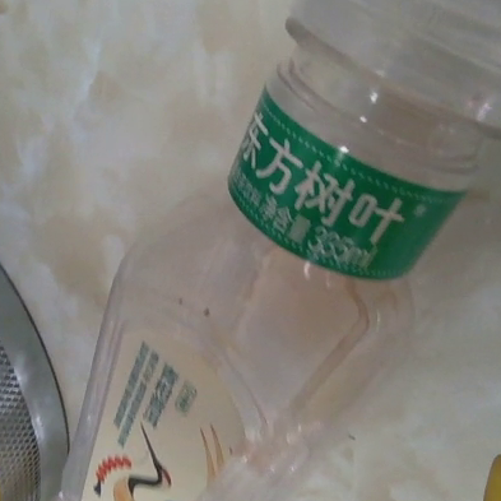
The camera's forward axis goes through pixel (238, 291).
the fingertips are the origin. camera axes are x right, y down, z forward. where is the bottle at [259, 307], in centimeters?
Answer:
0.3, -3.2, -0.5
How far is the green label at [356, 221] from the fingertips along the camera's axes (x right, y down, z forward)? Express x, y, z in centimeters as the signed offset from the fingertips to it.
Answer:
1.7, -4.6, -1.6
